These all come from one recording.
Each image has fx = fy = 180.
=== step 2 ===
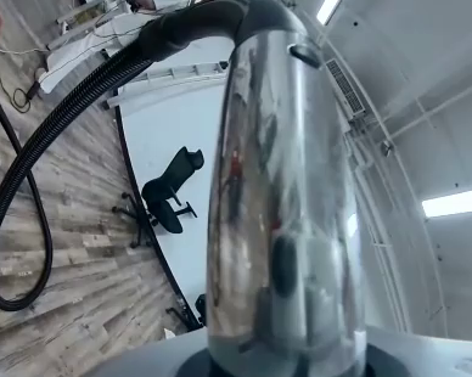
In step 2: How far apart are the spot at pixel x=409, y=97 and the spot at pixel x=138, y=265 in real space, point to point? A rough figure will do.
334 centimeters
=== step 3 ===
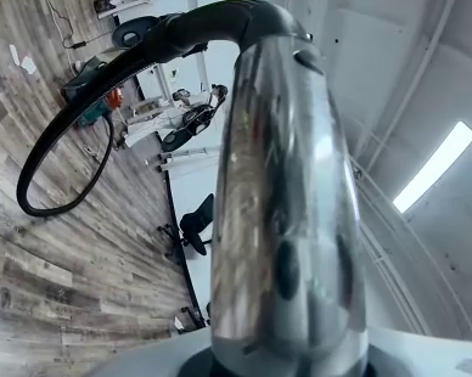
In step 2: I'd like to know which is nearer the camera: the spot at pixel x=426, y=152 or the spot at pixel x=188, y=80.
the spot at pixel x=426, y=152
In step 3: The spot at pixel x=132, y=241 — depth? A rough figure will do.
180 centimeters
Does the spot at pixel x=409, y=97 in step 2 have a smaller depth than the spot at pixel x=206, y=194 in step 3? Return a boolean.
true
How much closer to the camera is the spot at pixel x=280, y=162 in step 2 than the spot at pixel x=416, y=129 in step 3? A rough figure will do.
153 centimeters
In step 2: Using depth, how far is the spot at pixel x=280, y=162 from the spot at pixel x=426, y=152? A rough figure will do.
269 centimeters
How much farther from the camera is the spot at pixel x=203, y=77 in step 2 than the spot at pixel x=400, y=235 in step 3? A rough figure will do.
86 centimeters
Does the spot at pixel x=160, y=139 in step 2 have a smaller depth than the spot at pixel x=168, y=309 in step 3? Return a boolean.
false
